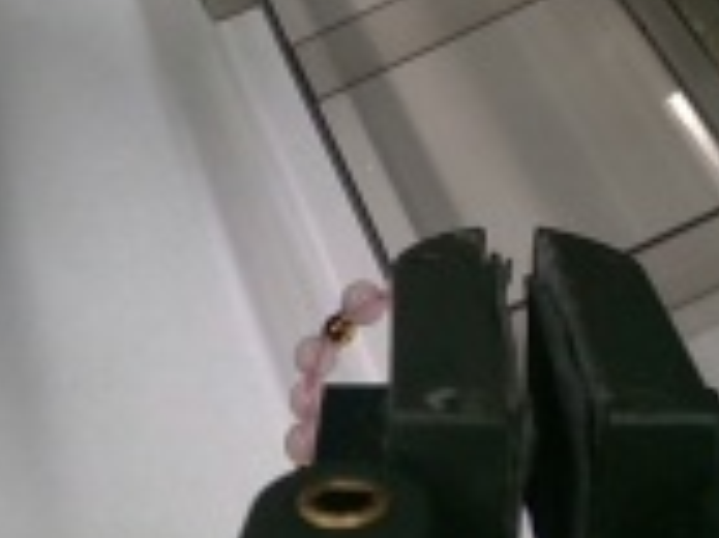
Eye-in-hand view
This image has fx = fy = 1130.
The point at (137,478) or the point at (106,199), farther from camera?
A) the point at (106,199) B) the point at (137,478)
A
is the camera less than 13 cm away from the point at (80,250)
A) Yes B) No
B
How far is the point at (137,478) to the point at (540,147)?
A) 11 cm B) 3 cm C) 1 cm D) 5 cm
A
